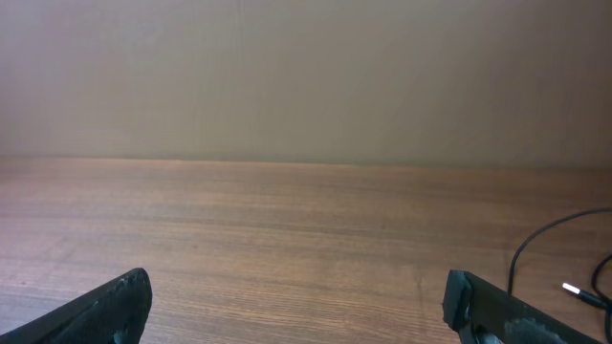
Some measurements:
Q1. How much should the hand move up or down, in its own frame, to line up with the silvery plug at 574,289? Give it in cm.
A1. down by 17.1

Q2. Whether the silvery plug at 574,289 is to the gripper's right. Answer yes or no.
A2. Yes

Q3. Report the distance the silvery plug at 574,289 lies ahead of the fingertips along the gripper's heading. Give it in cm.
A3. 16.8

